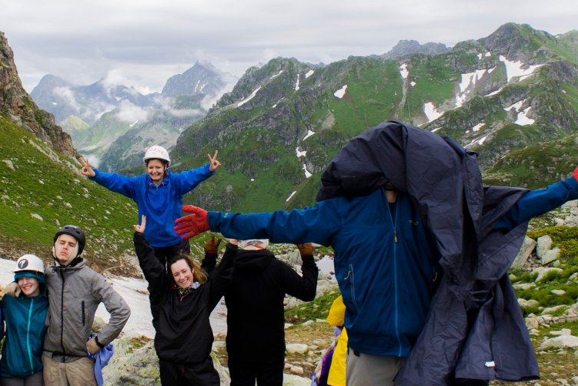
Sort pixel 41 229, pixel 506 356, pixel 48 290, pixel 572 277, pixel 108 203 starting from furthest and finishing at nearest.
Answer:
pixel 108 203 > pixel 41 229 > pixel 572 277 > pixel 48 290 > pixel 506 356

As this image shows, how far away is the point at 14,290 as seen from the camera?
22.6ft

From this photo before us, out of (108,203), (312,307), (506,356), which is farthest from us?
(108,203)

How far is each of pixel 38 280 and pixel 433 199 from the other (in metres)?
5.64

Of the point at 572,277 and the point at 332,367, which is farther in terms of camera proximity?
the point at 572,277

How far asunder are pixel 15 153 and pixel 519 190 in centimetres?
4496

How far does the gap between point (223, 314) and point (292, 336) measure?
947 centimetres

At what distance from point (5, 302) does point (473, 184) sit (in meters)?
6.56

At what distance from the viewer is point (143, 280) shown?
2991cm

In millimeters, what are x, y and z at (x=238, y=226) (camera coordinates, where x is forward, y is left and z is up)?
(5806, 613, -401)

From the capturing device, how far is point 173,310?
24.7 ft

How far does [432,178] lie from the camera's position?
4.94 meters

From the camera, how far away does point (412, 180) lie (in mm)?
4994

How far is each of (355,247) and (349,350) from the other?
1.29 meters

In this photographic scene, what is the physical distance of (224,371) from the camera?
34.0 ft

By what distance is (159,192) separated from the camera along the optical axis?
9124mm

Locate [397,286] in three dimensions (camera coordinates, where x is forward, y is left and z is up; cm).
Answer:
(515, -107, -94)

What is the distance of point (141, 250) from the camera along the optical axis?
7.78 m

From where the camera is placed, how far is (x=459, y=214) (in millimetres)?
4859

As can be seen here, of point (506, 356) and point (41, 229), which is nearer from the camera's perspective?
point (506, 356)

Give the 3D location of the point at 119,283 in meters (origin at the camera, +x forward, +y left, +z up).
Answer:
(26.47, 9.49, -5.08)

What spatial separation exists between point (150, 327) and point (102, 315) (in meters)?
2.58

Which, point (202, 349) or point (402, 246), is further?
point (202, 349)
